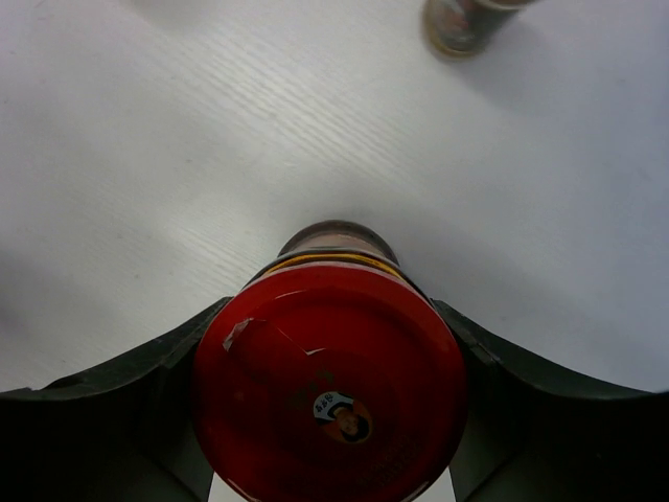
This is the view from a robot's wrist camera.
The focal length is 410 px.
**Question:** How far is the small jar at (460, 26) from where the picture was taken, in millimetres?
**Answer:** Around 179mm.

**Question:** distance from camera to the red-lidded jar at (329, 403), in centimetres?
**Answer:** Estimated at 8.8cm.

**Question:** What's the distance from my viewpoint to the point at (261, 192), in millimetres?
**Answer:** The camera is 229mm from the point at (261, 192).

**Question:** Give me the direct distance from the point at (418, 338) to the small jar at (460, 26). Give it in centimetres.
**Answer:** Close to 15.2cm.

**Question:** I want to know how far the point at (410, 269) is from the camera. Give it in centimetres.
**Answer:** That's 23.5cm.

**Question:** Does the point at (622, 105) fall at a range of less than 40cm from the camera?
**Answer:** yes

